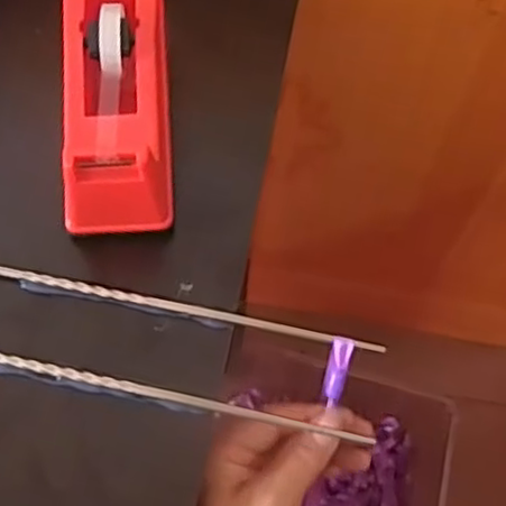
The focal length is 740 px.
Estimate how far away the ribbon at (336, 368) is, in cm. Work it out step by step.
Edges: (344, 338), (328, 406)
Physical span: about 3.6 cm
Span in pixels = sqrt((344 - 328)^2 + (406 - 338)^2) = 70 px
Depth = focal length * physical span / span in pixels = 740 * 3.6 / 70 = 38.1 cm
